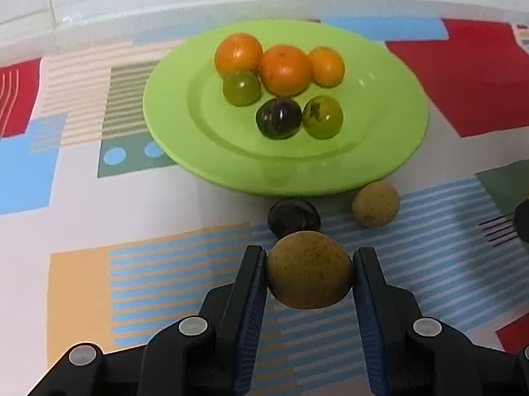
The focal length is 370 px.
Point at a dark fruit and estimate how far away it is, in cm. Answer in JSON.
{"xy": [278, 119], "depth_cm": 24.3}
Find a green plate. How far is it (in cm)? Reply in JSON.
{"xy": [214, 138], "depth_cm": 24.8}
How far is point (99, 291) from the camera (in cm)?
17.2
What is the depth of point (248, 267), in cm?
10.4
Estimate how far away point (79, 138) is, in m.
0.25
